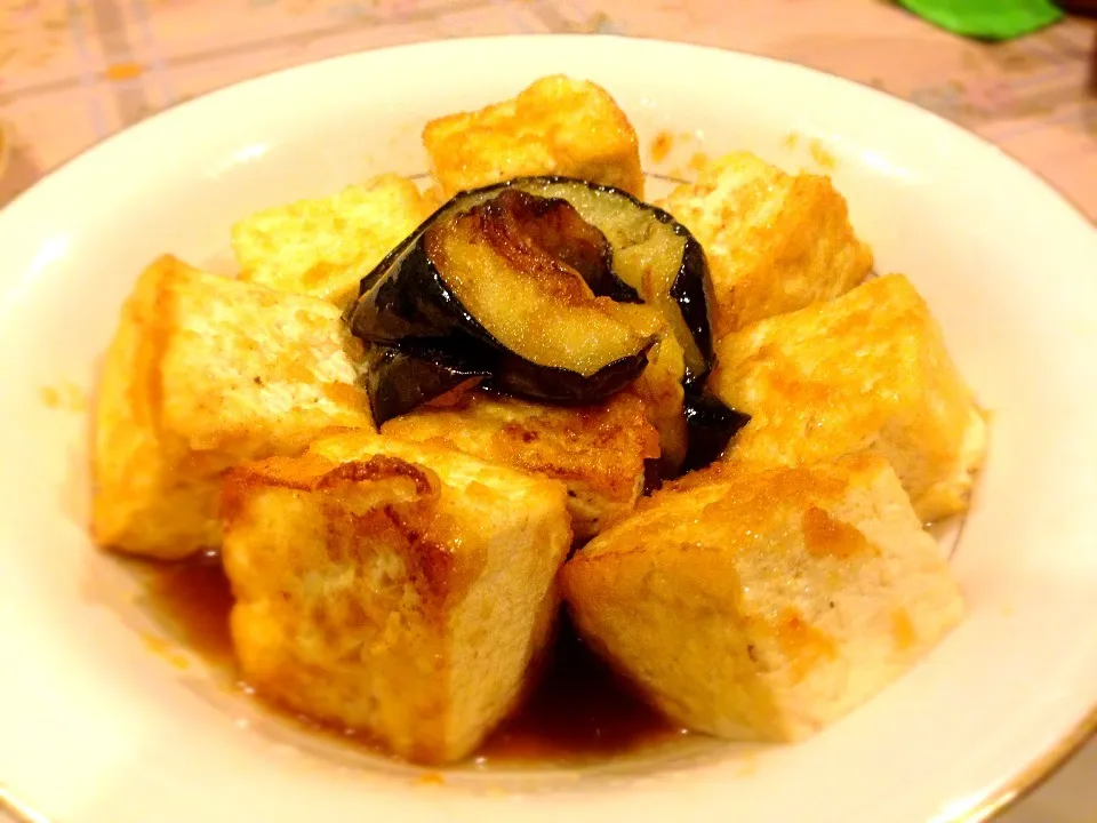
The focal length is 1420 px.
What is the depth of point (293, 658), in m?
0.22
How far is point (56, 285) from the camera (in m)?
0.26
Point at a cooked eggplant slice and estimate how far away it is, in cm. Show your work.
Position in the image: (507, 298)
Opposite edges: (382, 264), (654, 340)
Span in pixels = √((654 - 382)² + (340 - 264)²) = 282 px
Actual span ≈ 4.6 cm
Depth = focal length × actual span / span in pixels = 1420 × 4.6 / 282 = 23.2 cm
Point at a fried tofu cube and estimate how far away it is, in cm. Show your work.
Position in the image: (767, 596)
Opposite edges: (575, 620), (949, 575)
Span in pixels = √((949 - 575)² + (620 - 575)²) = 377 px
Actual span ≈ 5.6 cm
Depth = focal length × actual span / span in pixels = 1420 × 5.6 / 377 = 21.1 cm
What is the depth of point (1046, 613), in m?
0.21
